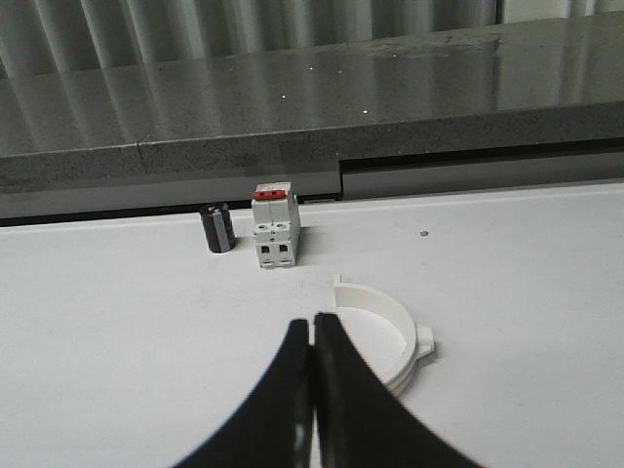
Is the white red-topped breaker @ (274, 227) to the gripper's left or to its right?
Left.
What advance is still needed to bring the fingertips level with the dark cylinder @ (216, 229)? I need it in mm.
362 millimetres.
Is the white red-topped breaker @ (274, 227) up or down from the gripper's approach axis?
Down.
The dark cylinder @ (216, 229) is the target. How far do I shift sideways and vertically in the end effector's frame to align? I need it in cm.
10.1 centimetres to the left / 10.9 centimetres down.
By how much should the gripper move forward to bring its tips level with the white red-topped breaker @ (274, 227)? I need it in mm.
326 millimetres.
